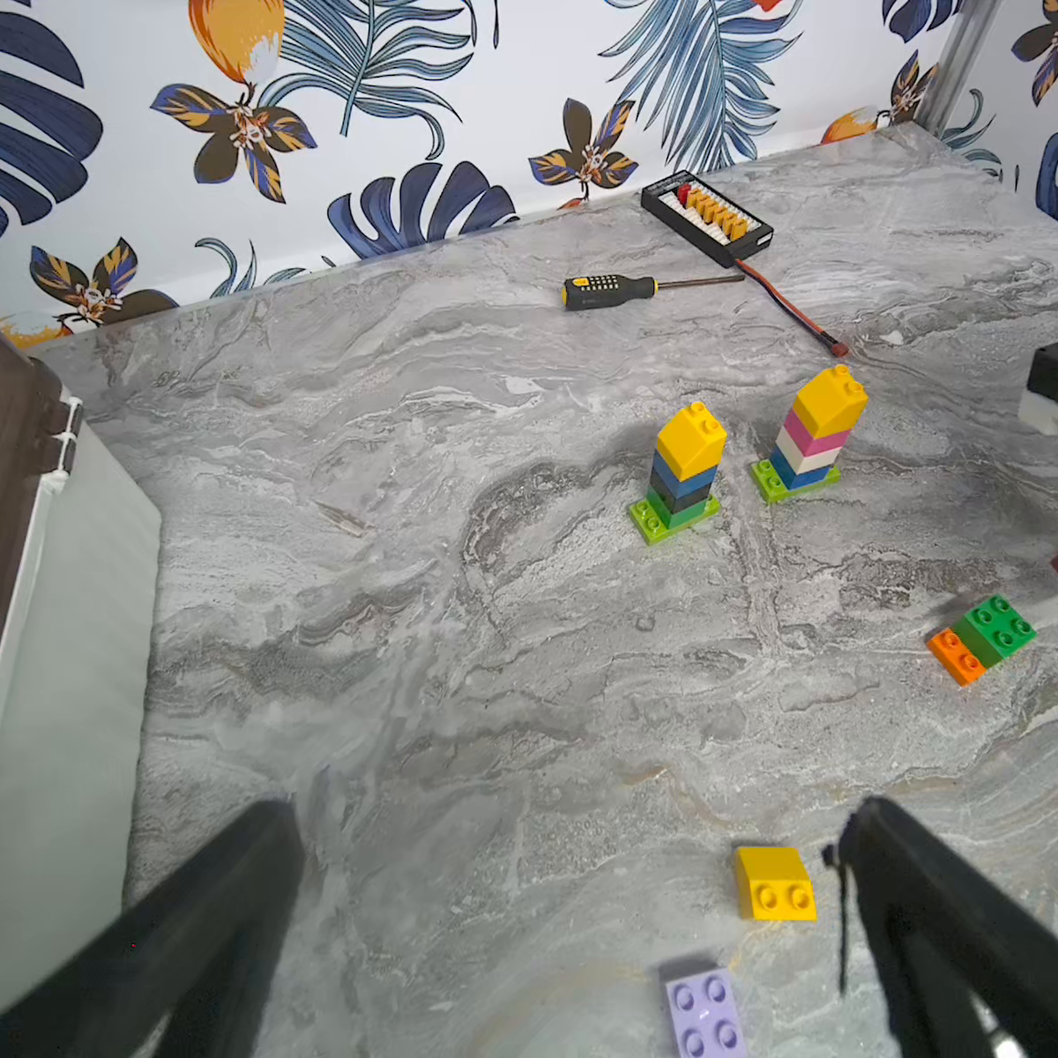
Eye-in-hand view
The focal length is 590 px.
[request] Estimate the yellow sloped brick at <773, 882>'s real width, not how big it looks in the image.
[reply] Approx. 3.8 centimetres.
